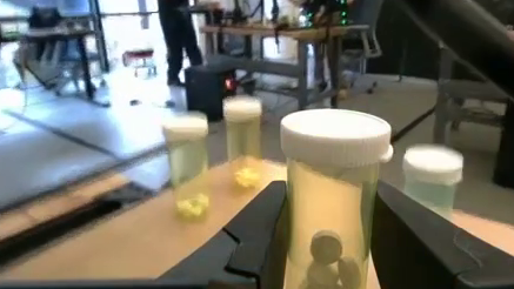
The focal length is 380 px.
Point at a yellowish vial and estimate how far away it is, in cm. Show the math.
Position in the image: (186, 128)
Endpoints: (169, 167), (207, 166)
Size in the image = √((207 - 169)² + (167 - 166)²) = 38 px
Real size ≈ 2.2 cm
Depth = focal length · real size / size in the image = 380 · 2.2 / 38 = 22.0 cm
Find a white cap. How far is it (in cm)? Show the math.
Position in the image: (332, 138)
Endpoints: (281, 138), (389, 138)
Size in the image = 389 - 281 = 108 px
Real size ≈ 2.6 cm
Depth = focal length · real size / size in the image = 380 · 2.6 / 108 = 9.1 cm
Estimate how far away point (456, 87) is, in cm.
265.4
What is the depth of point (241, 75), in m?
3.748
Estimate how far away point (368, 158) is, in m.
0.089
